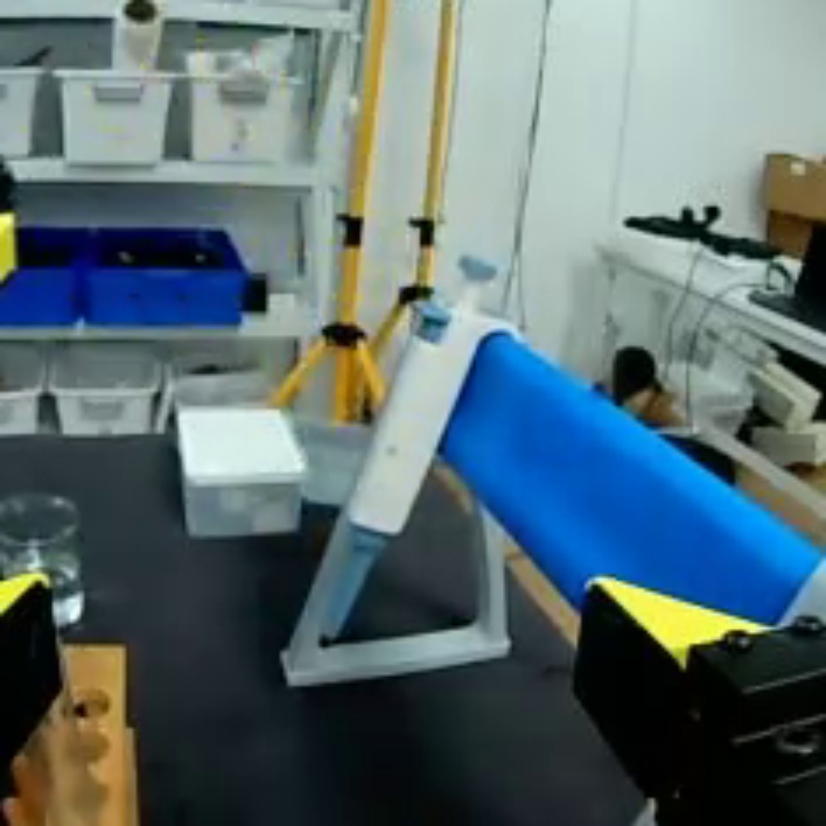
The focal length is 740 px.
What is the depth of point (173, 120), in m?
1.882
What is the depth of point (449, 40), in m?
1.985
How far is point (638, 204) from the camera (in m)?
2.787
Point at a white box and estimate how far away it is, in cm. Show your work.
Location: (243, 453)
Edges: (183, 474), (306, 474)
Apparent size = 306 - 183 = 123 px
Real size: about 10.5 cm
Depth = focal length * real size / apparent size = 740 * 10.5 / 123 = 63.2 cm
